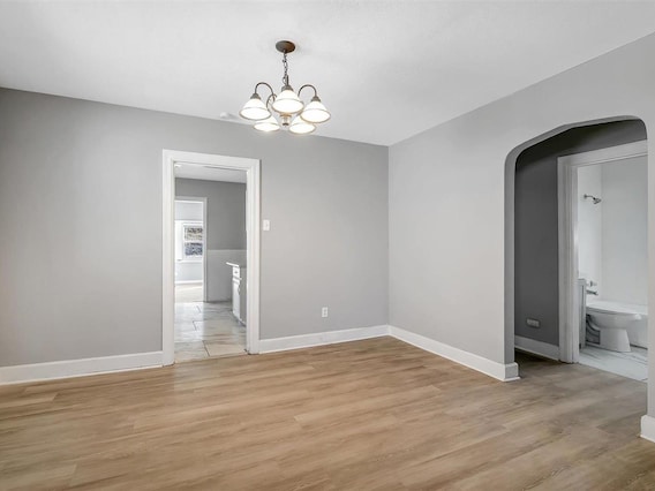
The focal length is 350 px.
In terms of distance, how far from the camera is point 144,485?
173 centimetres

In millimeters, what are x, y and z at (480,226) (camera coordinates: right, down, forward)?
(1502, -187, 3540)

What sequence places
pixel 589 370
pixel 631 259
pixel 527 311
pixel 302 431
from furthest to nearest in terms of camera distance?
pixel 631 259 → pixel 527 311 → pixel 589 370 → pixel 302 431

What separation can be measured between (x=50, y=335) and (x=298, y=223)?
268 cm

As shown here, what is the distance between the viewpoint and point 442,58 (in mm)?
2596

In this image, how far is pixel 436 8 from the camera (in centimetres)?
205

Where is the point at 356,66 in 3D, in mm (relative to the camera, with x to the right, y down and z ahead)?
(220, -1364, 2688)

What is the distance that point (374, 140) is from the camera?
4550 mm

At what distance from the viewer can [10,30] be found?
215 cm

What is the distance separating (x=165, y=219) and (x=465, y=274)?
313cm

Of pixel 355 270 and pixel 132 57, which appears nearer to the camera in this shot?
pixel 132 57

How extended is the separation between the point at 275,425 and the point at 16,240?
2766mm

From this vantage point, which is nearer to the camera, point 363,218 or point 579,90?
point 579,90

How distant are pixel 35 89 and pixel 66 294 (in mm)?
1837

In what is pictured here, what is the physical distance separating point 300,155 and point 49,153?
8.19ft

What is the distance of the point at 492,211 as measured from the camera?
341 cm

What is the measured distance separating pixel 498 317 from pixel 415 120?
219cm

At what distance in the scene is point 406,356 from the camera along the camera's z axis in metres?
3.91

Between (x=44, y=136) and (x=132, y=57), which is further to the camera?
(x=44, y=136)

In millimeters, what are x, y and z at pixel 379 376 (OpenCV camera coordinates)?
(487, 1228, 3321)

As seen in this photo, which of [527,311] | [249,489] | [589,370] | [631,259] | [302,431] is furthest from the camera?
[631,259]

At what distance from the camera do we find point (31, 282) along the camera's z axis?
3.03m

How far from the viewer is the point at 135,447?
2068 millimetres
